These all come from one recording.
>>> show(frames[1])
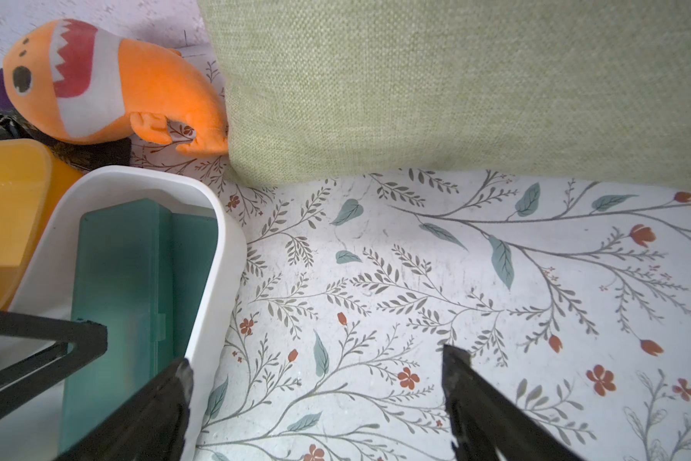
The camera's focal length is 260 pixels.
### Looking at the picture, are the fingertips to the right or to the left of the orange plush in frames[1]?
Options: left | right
right

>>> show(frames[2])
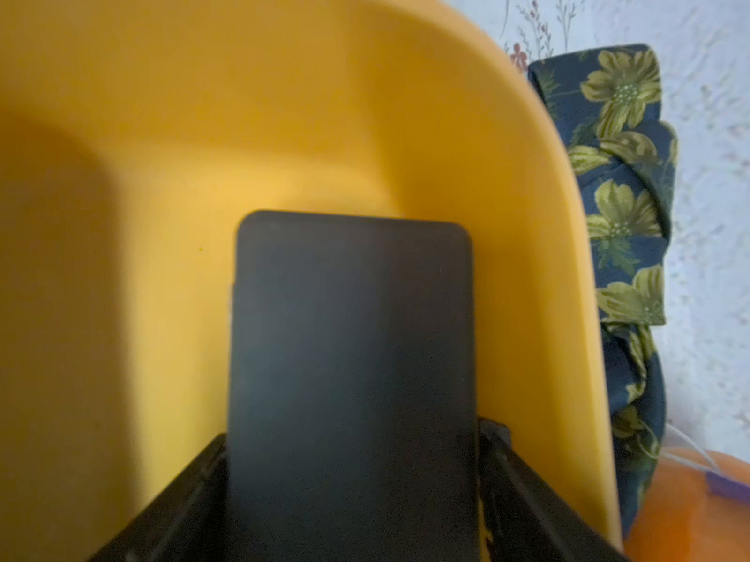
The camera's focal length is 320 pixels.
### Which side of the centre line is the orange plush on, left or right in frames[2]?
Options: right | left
right

